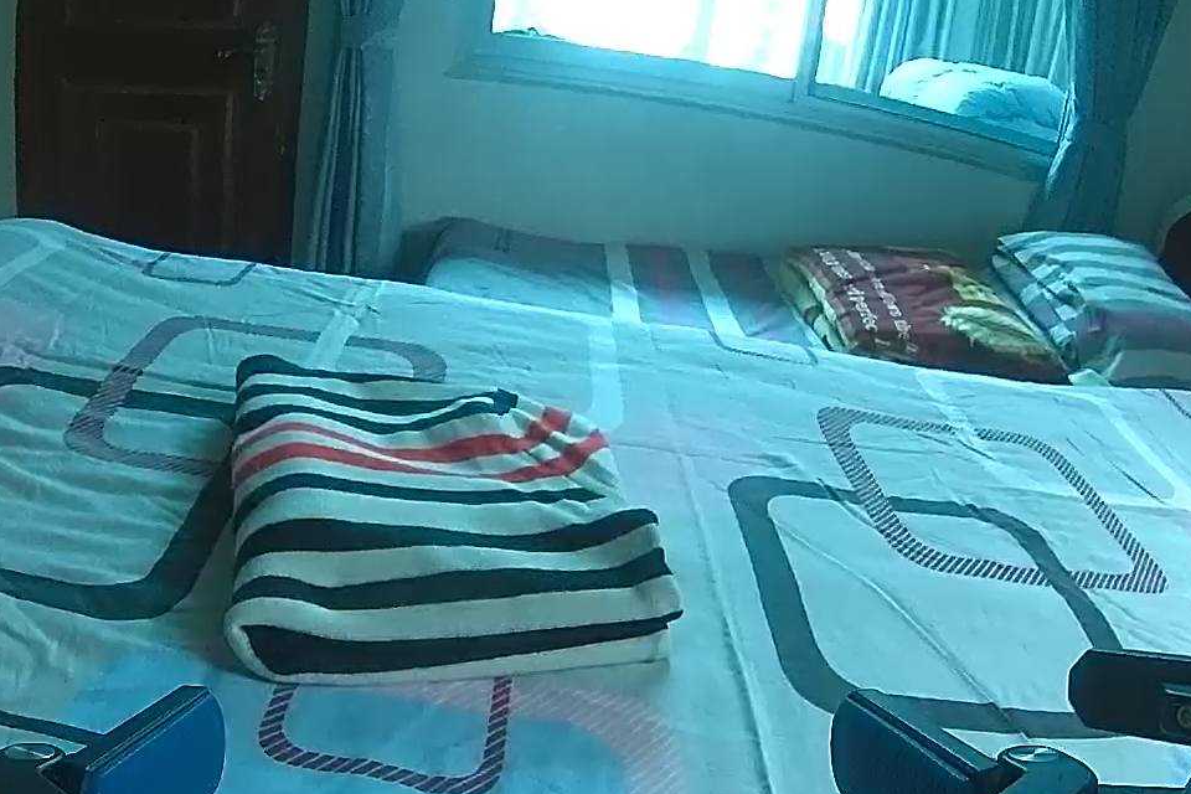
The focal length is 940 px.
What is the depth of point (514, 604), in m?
0.437
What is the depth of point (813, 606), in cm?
52.5
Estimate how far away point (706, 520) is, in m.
0.599
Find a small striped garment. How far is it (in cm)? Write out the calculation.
Location: (417, 532)
Edges: (233, 517), (657, 533)
Apparent size = √((657 − 233)² + (533 − 517)²) = 424 px
Actual size ≈ 21.7 cm
Depth = focal length × actual size / apparent size = 940 × 21.7 / 424 = 48.1 cm
